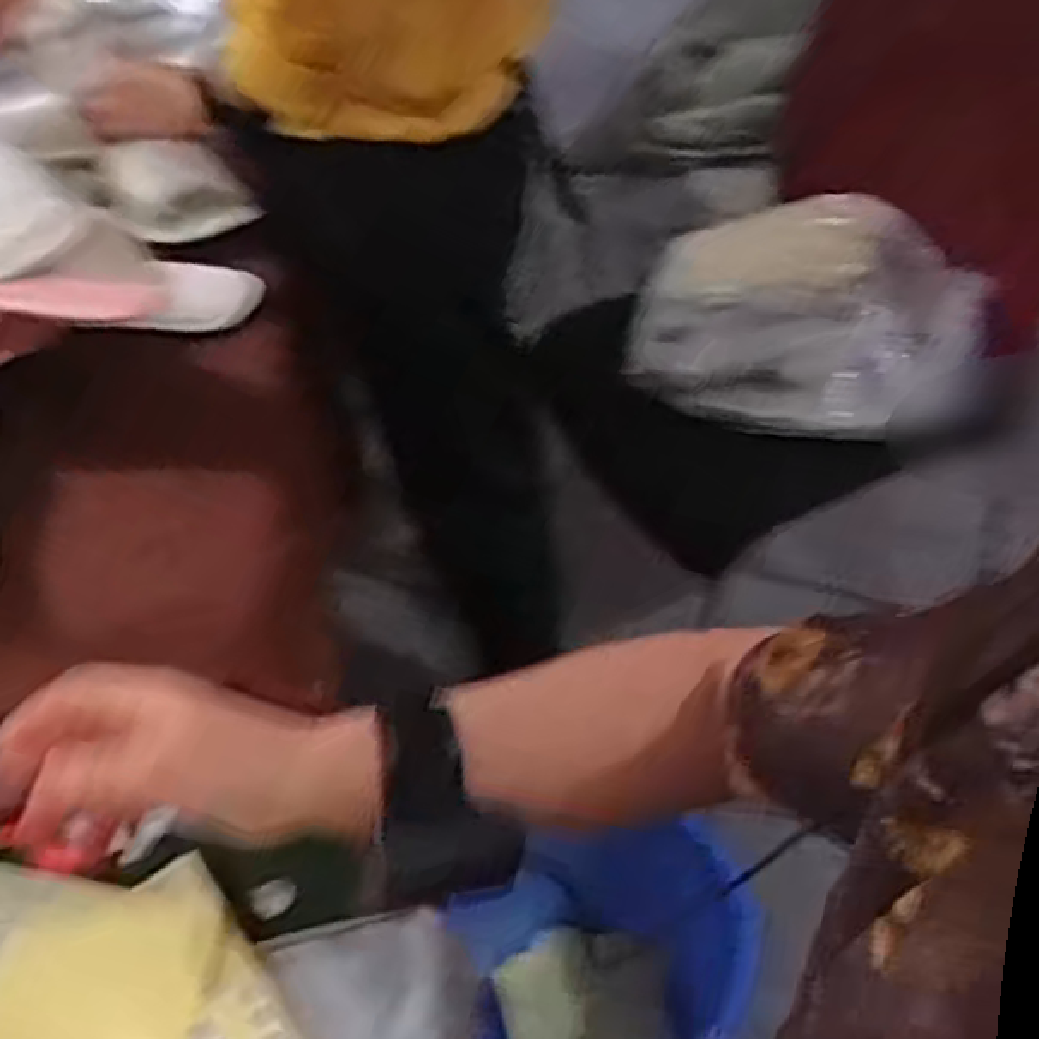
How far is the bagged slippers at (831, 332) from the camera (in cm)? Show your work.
Endpoints: (633, 313), (987, 311)
Physical size ≈ 41.0 cm
Size in the image = √((987 − 633)² + (313 − 311)²) = 354 px
Focal length ≈ 1040 px
Distance from the camera = focal length × physical size / size in the image = 1040 × 41.0 / 354 = 120.5 cm
